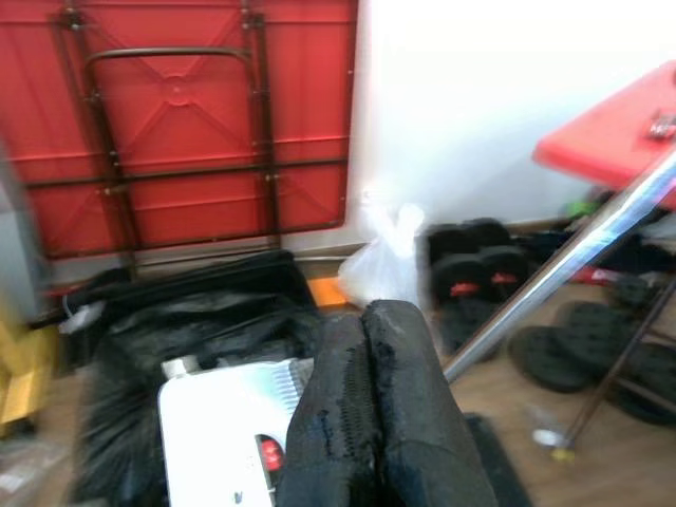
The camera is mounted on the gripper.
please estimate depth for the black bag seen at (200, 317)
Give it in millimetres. 955 millimetres
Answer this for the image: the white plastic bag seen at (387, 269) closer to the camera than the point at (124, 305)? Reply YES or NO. NO
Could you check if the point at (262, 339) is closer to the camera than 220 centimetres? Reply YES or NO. YES
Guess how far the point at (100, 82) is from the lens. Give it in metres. 0.946 metres
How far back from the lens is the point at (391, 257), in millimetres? 1263 millimetres
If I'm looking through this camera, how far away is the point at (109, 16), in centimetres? 88.6 centimetres
